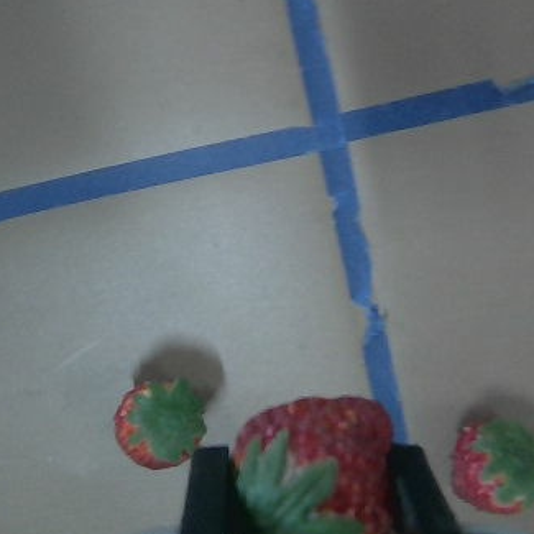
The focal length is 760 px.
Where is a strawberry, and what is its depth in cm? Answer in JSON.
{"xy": [309, 454], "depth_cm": 13.7}
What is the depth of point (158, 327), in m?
0.274
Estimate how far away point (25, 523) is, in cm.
30.3
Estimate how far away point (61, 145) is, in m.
0.255
